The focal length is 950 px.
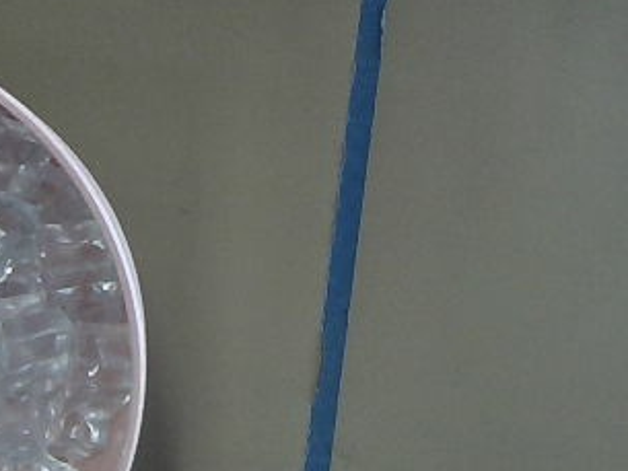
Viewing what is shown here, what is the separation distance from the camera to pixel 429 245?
1.208 ft

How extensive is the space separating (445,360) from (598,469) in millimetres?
74

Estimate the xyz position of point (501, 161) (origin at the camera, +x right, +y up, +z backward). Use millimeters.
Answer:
(72, 29, -363)

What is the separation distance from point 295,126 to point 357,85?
0.094 feet

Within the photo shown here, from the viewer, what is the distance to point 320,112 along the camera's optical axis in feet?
1.19

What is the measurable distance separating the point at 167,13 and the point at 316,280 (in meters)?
0.12

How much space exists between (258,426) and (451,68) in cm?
15.8

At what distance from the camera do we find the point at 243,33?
0.36 m

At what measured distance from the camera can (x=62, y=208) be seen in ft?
1.03

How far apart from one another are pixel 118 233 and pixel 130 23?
11.4 centimetres

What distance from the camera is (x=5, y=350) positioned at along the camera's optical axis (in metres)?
0.32

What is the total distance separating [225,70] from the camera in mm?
362

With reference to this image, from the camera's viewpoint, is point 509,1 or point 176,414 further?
point 176,414

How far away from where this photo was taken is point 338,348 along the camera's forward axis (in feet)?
1.23

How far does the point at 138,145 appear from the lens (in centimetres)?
36.7

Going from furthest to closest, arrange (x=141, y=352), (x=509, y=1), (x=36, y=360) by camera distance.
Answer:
(x=509, y=1) → (x=36, y=360) → (x=141, y=352)

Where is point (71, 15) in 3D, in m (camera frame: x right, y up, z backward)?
(-0.093, 0.084, -0.362)

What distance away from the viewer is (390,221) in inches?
14.47

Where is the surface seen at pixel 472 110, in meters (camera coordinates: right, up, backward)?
(0.061, 0.048, -0.361)

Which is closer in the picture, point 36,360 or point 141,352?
point 141,352

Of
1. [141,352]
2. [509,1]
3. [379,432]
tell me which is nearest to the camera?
[141,352]

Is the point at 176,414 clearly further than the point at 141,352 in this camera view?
Yes

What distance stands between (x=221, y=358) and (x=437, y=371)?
0.08 metres
